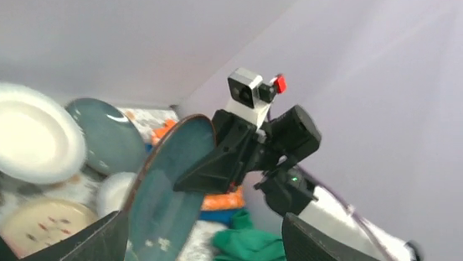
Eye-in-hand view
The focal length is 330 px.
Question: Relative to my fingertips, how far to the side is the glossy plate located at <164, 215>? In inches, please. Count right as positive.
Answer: -1.8

